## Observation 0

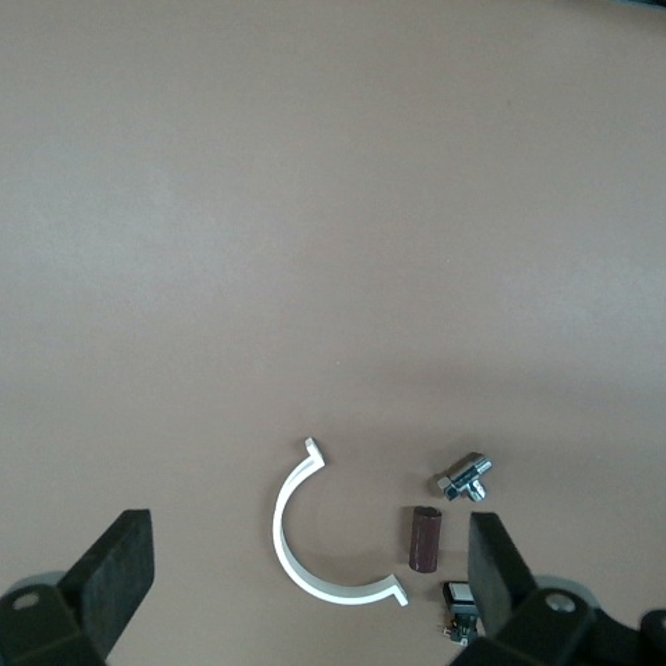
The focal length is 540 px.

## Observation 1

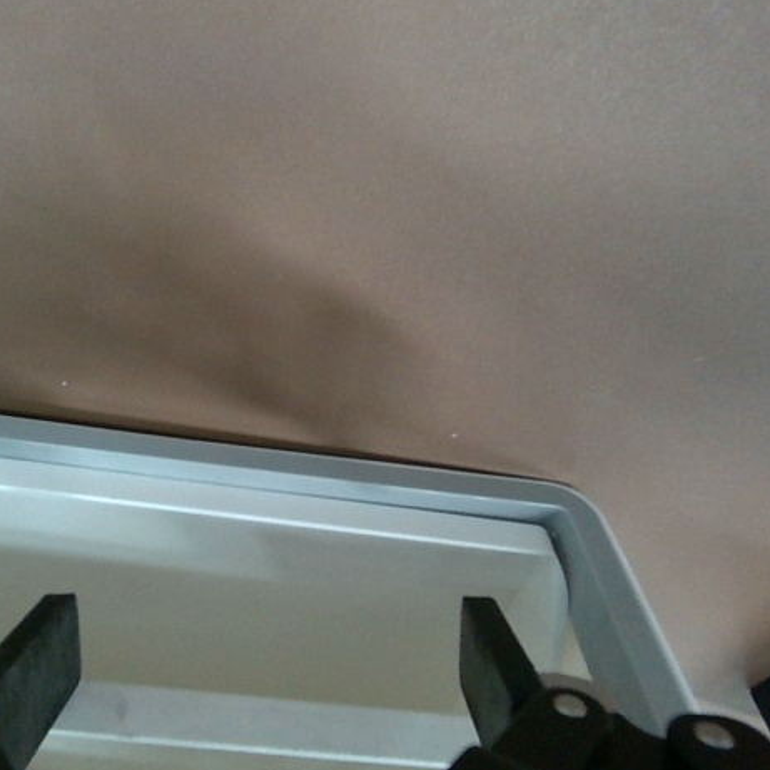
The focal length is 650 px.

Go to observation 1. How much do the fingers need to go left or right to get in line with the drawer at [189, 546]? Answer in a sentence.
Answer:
The TCP must translate sideways to align with the drawer at [189, 546], by 2.8 centimeters left.
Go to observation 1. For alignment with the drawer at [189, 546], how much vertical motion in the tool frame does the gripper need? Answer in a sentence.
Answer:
The tool-frame vertical offset from the gripper line to the drawer at [189, 546] comes out to 0.8 centimeters up.
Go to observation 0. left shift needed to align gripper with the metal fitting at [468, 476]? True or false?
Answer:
false
